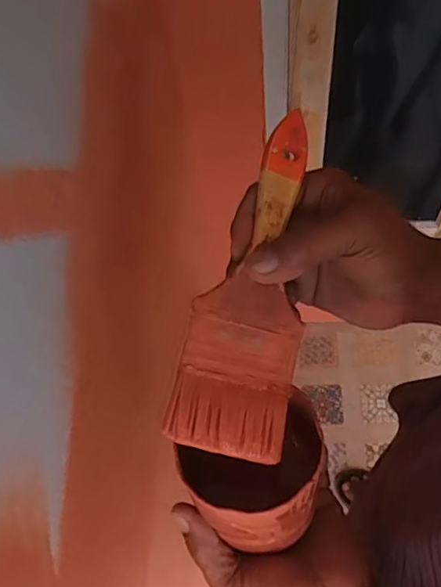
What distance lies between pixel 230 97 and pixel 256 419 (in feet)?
2.257

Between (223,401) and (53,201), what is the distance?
17.5 centimetres

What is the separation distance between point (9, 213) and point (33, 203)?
0.096 feet

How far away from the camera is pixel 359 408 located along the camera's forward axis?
4.780 feet

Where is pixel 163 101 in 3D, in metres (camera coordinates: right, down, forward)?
(-0.087, -0.298, 0.841)

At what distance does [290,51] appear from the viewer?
815mm

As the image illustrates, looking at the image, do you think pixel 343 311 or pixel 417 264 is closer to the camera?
pixel 417 264

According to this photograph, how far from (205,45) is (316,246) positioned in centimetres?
61.8

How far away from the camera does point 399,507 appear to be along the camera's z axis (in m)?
0.374

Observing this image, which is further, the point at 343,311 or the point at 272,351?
the point at 343,311

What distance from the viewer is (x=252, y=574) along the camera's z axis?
0.344 meters

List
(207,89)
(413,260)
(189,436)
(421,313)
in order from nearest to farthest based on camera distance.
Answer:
1. (189,436)
2. (413,260)
3. (421,313)
4. (207,89)

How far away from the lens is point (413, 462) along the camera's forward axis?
404mm

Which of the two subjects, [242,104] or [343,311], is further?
[242,104]

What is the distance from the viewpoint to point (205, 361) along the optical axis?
0.949 ft

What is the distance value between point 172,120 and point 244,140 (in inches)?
4.84

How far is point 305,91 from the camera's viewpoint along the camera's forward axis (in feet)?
2.837

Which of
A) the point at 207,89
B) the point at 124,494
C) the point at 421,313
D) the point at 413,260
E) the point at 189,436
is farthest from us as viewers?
the point at 207,89

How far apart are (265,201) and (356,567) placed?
25.2cm

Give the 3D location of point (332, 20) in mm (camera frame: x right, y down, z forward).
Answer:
(165, -400, 779)

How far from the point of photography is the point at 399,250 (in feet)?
1.007

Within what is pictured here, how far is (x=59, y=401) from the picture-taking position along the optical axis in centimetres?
36.1

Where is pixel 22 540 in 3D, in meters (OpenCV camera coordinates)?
(-0.110, 0.138, 0.306)
